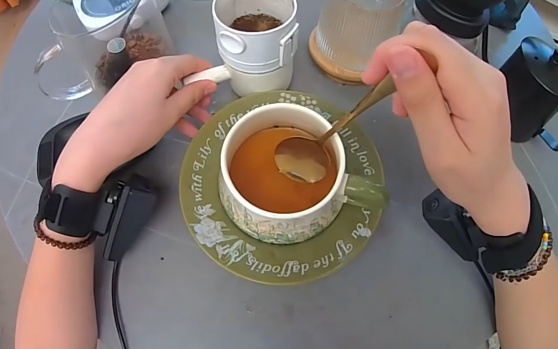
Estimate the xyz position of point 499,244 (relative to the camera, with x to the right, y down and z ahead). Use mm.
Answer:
(146, 43, 202)

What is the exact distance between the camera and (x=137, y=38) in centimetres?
35.7

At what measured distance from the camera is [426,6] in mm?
284

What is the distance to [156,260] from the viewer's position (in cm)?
28.6

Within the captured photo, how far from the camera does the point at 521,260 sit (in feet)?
0.65

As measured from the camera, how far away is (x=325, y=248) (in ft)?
0.87

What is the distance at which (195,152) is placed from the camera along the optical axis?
292 millimetres

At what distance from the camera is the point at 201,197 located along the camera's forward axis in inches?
11.04

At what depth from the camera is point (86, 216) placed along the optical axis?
228 millimetres

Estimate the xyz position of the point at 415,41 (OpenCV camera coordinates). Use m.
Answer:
(0.063, -0.061, 0.147)

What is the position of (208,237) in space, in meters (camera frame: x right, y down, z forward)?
(-0.053, 0.047, 0.267)

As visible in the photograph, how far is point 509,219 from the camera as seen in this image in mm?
181
